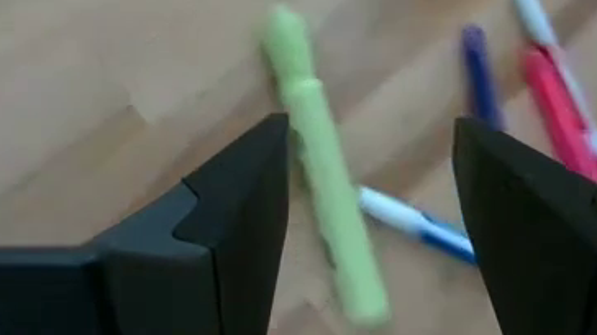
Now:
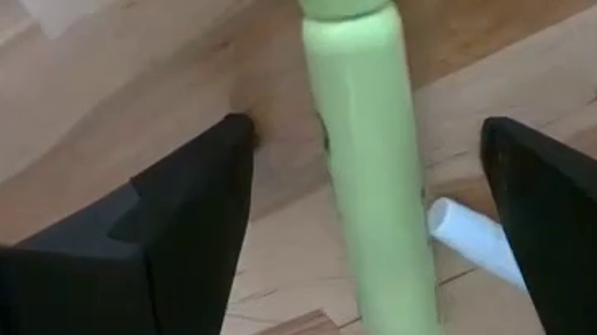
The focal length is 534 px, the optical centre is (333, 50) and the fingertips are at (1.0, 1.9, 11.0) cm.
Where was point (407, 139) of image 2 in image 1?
[339, 150]
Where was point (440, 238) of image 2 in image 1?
[366, 209]
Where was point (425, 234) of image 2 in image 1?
[358, 207]
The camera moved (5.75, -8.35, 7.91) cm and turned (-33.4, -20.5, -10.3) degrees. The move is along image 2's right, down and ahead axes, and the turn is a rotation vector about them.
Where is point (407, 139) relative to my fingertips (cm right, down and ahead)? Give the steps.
Match in image 1: (339, 150)
Lens distortion: small
With the camera's turn undone = (339, 150) rotated by (33.4, 20.5, 10.3) degrees = (562, -161)
Shift in y = -161 - 139 = -300 px
Pixels from centre = -161 - 50 = -211 px
Depth = (focal length · move down - pixels from centre · move ahead) / shift = (534 · (-8.35) - (-211) · 7.91) / (-300) = (-4458.9 - (-1669.01)) / (-300) = -2789.89 / (-300) = 9.3 cm
Right of the camera = (x - centre x) · depth / focal length = (407 - 333) · 9.3 / 534 = 1.3 cm
Down from the camera = (y - centre y) · depth / focal length = (139 - 50) · 9.3 / 534 = 1.6 cm
Offset = (right, down, depth) - fingertips = (1.3, 1.6, 9.3) - (1.0, 1.9, 11.0) = (0.3, -0.3, -1.7) cm
Would closing now pinch that exact spot? yes
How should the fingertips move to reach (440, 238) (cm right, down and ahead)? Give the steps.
Match in image 1: (366, 209)
Lens distortion: small
With the camera's turn undone = (366, 209) rotated by (33.4, 20.5, 10.3) degrees = (573, -90)
Shift in y = -90 - 238 = -328 px
Pixels from centre = -90 - 50 = -140 px
Depth = (focal length · move down - pixels from centre · move ahead) / shift = (534 · (-8.35) - (-140) · 7.91) / (-328) = (-4458.9 - (-1107.4)) / (-328) = -3351.5 / (-328) = 10.2 cm
Right of the camera = (x - centre x) · depth / focal length = (440 - 333) · 10.2 / 534 = 2.0 cm
Down from the camera = (y - centre y) · depth / focal length = (238 - 50) · 10.2 / 534 = 3.6 cm
Offset = (right, down, depth) - fingertips = (2.0, 3.6, 10.2) - (1.0, 1.9, 11.0) = (1.0, 1.7, -0.8) cm
Would closing now pinch that exact spot? maybe
